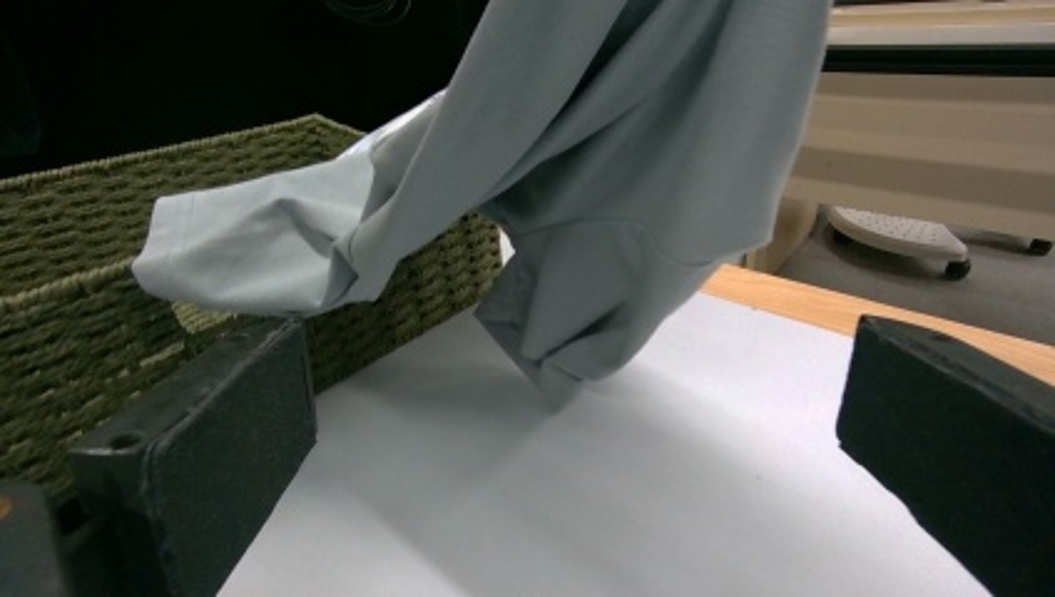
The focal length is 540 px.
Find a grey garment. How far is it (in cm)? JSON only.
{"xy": [610, 133], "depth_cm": 23.9}
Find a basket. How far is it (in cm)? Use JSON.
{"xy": [98, 339], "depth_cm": 25.0}
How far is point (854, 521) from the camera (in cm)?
23.9
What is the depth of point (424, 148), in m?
0.212
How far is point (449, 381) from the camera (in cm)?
34.6
